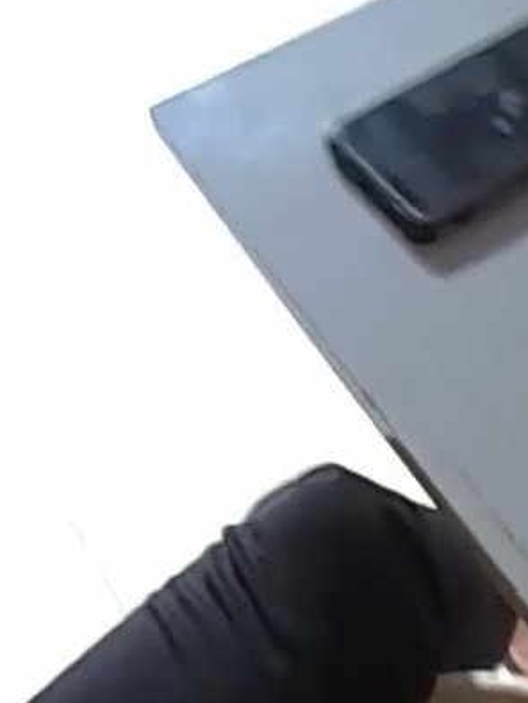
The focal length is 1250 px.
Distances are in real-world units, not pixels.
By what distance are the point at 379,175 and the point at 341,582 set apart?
20.3cm

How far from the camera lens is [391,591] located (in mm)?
625

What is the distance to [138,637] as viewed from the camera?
60.7 cm

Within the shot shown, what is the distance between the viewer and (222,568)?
0.61 meters

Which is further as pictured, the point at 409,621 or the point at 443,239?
the point at 409,621

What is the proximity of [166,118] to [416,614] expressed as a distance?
0.27 m

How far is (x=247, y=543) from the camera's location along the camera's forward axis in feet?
2.02

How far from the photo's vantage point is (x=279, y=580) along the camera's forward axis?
61.1 cm

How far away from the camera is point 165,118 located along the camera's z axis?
0.63 m

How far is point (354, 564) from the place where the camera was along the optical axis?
0.63 m

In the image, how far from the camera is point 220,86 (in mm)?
619

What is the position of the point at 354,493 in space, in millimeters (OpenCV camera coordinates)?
(47, 73, 652)

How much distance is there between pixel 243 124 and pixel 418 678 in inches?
10.95

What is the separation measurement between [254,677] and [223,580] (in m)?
0.05

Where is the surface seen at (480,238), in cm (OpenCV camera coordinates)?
(9.5, -5.0, 54.3)

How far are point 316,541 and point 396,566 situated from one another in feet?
0.14

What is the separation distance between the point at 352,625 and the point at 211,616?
0.07 m

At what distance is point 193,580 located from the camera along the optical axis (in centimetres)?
61.4

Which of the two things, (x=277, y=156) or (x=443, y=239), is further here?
(x=277, y=156)

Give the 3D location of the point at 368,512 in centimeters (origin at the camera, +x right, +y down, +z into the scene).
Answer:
(5.4, 8.2, 64.7)
